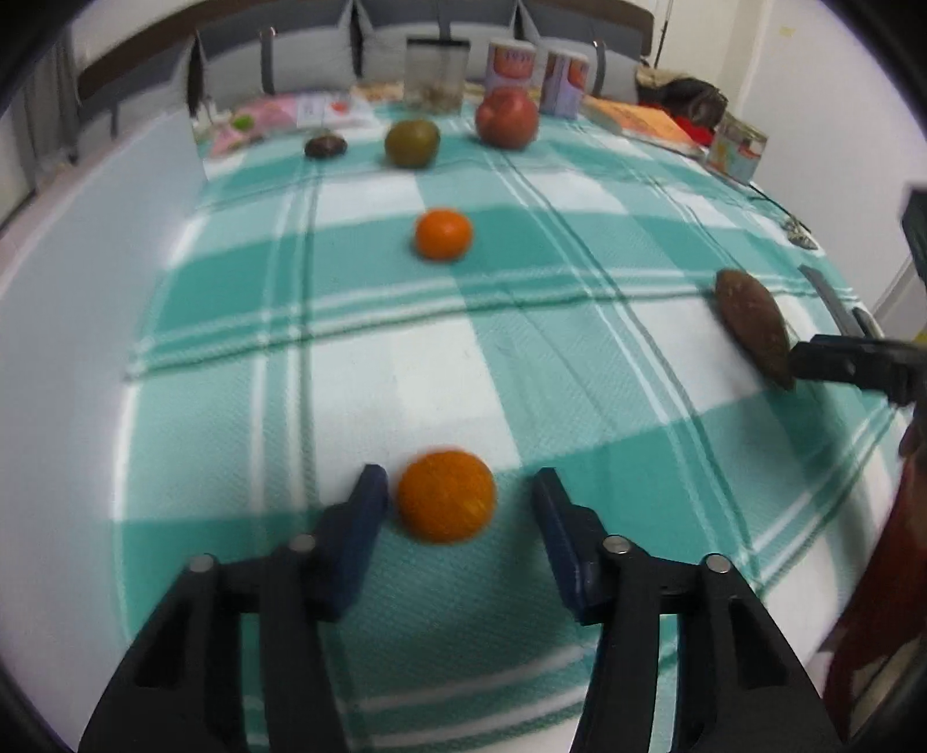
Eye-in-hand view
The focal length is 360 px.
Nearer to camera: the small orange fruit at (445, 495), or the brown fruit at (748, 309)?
Of the small orange fruit at (445, 495) and the brown fruit at (748, 309), nearest the camera position is the small orange fruit.
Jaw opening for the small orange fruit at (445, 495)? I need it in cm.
A gripper closing on the small orange fruit at (445, 495) needs an opening of about 3cm.
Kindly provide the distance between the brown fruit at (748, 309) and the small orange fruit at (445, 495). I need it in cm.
Taking depth into account, the brown fruit at (748, 309) and the small orange fruit at (445, 495) are 21cm apart.
